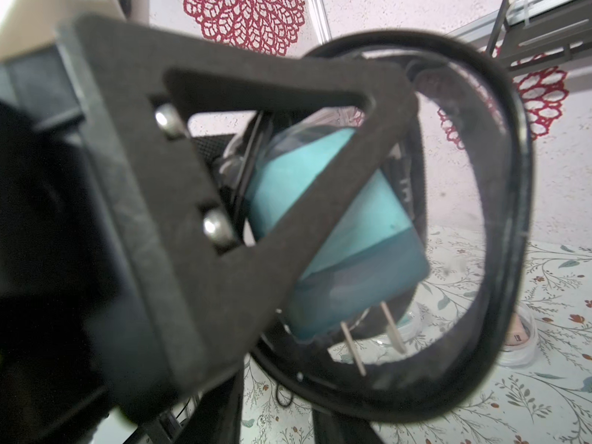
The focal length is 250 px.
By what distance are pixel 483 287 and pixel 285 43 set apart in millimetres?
800

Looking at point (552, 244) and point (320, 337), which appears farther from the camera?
point (552, 244)

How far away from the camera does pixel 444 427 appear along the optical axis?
0.344 m

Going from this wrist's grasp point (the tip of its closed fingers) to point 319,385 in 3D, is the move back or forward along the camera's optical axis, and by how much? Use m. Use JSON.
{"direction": "back", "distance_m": 0.029}

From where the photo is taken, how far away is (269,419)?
16.42 inches

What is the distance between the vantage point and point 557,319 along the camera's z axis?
1.375ft

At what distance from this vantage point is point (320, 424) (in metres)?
0.083

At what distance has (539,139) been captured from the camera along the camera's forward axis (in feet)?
1.699

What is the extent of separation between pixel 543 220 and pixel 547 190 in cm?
6.5

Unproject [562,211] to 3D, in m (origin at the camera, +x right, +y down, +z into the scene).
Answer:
(0.532, -0.020, 0.544)

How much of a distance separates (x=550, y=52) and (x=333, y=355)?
0.564 meters

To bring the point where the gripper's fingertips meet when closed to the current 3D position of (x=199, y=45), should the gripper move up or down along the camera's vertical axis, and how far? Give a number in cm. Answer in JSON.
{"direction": "up", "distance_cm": 8.2}

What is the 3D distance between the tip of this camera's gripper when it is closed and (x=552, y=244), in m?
0.693

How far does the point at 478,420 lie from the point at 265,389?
321 mm

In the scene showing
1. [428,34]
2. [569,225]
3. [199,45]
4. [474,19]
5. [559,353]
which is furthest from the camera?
[569,225]

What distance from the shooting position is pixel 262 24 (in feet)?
2.143

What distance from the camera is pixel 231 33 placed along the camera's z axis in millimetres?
613

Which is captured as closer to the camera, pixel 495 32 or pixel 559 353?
pixel 559 353

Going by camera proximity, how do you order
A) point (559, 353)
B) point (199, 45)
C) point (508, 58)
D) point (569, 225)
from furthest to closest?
point (569, 225), point (508, 58), point (559, 353), point (199, 45)

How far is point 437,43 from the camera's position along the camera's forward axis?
0.073 metres

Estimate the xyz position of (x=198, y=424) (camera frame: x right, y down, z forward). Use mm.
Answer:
(-24, 46, 59)

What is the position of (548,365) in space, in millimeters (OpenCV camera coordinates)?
(341, 182, 371)

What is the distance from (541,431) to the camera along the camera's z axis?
317mm

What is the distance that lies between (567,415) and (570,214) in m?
0.385

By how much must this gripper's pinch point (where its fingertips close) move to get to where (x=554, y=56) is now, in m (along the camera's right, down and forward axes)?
(0.377, -0.272, 0.289)
